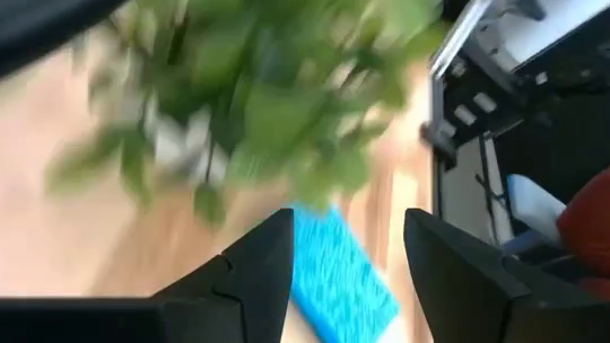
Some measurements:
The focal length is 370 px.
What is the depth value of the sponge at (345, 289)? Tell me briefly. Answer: In camera coordinates, the sponge at (345, 289) has a depth of 0.233 meters.
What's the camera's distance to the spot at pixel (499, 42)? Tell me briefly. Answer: Relative to the camera, the spot at pixel (499, 42) sits at a depth of 3.312 meters.
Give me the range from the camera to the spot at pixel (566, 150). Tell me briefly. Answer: The spot at pixel (566, 150) is at a depth of 2.049 meters.
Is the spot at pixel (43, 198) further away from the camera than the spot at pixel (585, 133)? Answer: No
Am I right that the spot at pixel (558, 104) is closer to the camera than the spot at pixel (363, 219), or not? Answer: No
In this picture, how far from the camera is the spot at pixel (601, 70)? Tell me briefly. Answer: The spot at pixel (601, 70) sits 0.540 meters from the camera.
